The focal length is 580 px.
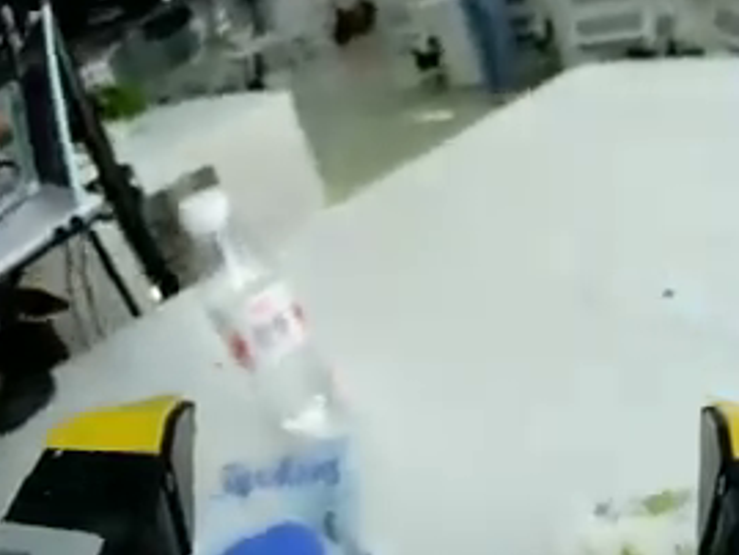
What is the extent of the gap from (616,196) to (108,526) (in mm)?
554

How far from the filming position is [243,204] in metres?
2.12

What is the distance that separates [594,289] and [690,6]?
3125 mm

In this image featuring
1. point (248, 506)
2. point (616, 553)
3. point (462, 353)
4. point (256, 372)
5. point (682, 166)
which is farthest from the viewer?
point (682, 166)

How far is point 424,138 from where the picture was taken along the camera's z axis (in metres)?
3.53

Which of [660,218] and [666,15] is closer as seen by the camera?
[660,218]

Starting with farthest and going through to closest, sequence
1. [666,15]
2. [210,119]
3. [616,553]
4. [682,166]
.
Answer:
[666,15] > [210,119] > [682,166] > [616,553]

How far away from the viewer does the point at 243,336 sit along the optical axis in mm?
374

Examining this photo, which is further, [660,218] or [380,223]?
[380,223]

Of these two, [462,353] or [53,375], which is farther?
[53,375]

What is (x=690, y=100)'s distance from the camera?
2.211 ft

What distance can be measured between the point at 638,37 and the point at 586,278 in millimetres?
2614

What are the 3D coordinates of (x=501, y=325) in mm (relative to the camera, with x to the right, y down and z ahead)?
(100, 39, 440)

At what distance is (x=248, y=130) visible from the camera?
2079mm

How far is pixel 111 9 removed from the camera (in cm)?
423.4

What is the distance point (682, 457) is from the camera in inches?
10.63

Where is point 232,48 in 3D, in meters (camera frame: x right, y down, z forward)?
(-1.263, -1.982, 4.793)

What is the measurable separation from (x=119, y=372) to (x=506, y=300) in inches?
16.16

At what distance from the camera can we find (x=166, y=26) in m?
4.49

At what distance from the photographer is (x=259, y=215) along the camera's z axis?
85.05 inches

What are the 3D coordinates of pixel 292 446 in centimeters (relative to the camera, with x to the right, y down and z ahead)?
(-5.6, 12.2, 40.3)

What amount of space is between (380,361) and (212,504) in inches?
6.84

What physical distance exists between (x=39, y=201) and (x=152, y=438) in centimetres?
84.5
